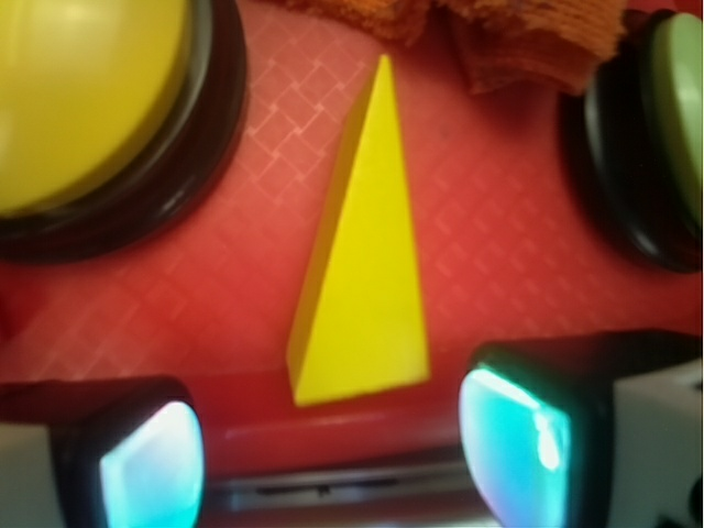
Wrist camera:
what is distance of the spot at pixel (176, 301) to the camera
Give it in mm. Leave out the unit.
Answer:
92
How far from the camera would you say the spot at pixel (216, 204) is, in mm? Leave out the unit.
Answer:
93
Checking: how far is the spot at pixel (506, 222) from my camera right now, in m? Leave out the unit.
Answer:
0.104
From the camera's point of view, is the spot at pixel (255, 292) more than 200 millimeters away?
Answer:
no
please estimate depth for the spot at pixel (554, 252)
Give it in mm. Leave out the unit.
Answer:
107
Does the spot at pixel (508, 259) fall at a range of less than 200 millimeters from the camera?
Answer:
yes
